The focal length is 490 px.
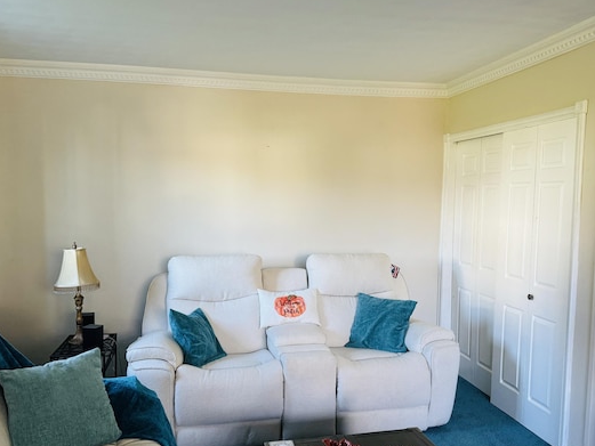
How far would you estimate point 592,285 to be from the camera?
266 cm

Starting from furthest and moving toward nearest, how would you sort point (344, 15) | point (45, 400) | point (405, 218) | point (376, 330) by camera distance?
1. point (405, 218)
2. point (376, 330)
3. point (344, 15)
4. point (45, 400)

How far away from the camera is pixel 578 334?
2.74 m

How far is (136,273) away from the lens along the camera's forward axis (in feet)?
12.5

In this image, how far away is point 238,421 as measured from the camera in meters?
2.85

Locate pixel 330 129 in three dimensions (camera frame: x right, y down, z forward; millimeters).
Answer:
(275, -772, 4117)

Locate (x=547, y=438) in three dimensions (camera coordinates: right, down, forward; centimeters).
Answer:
(155, 134, 299)

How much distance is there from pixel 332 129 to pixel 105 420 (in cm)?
283

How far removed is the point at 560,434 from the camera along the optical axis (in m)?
2.85

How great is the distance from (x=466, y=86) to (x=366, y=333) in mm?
2123

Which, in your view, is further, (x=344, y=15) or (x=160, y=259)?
(x=160, y=259)

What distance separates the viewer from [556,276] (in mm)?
2952

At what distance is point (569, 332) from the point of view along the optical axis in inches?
111

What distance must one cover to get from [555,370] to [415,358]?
2.74 ft

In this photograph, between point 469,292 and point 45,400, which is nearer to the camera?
point 45,400

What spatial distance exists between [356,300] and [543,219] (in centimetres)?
139

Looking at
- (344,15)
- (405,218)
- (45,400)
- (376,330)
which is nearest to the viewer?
(45,400)

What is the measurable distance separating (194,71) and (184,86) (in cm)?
14

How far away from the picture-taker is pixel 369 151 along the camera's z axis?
4.19 metres

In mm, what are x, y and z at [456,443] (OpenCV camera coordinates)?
(990, 1374, 3010)

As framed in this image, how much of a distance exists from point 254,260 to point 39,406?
6.19ft

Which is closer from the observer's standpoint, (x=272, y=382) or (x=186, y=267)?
(x=272, y=382)

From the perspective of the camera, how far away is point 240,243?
397 centimetres
